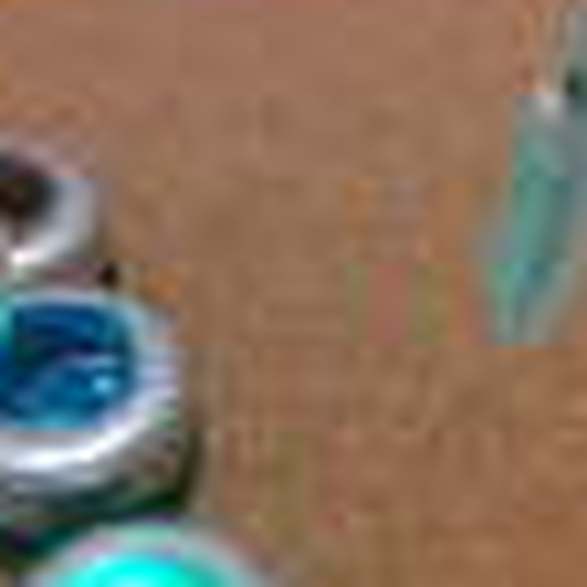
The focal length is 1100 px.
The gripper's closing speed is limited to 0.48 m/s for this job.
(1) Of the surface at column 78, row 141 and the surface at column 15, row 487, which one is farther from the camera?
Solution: the surface at column 78, row 141
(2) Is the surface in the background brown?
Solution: Yes, the background surface is brown.
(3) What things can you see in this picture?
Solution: I can see three round silver-rimmed items that look like buttons, a brown surface, and a teal gripper finger at the right edge.
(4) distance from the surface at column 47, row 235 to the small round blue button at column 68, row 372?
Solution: 55 millimetres
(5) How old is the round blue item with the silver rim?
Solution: Can't tell its age from a photo.
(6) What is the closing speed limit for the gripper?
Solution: The gripper's closing speed is limited to 0.48 m/s.
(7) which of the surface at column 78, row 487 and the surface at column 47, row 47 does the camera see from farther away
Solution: the surface at column 47, row 47
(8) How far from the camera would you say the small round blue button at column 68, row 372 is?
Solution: 274 millimetres
